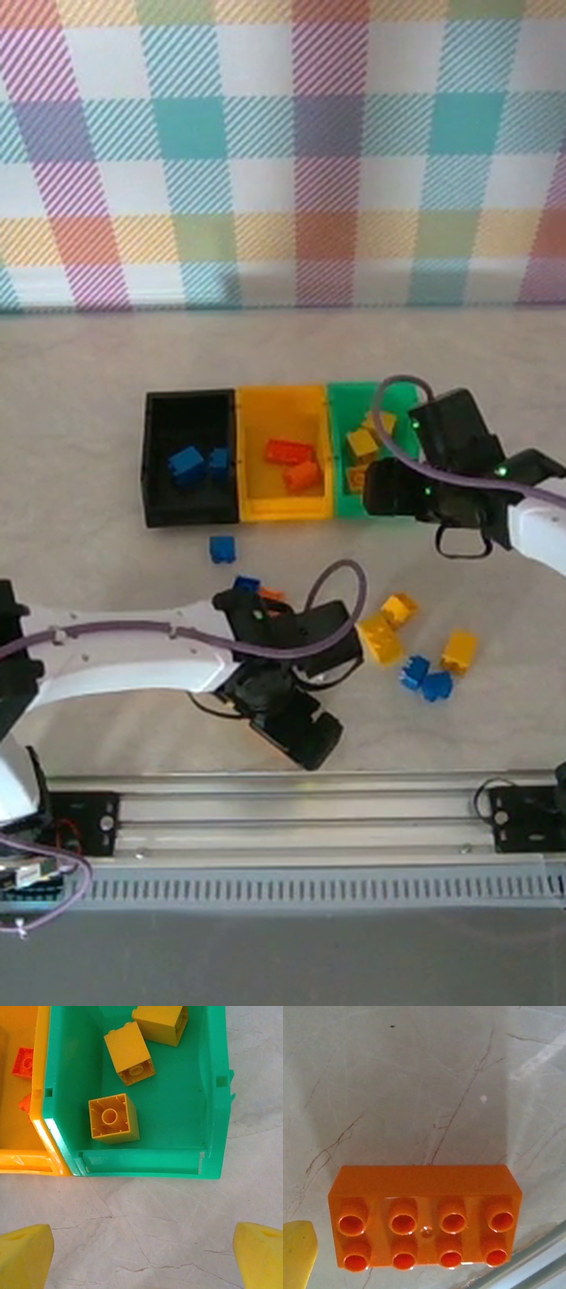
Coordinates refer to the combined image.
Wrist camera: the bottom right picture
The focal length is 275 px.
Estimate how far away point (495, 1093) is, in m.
0.097
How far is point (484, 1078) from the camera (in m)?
0.095
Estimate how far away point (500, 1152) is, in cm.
10.6
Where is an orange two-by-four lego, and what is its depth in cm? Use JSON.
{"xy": [424, 1217], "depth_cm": 9.2}
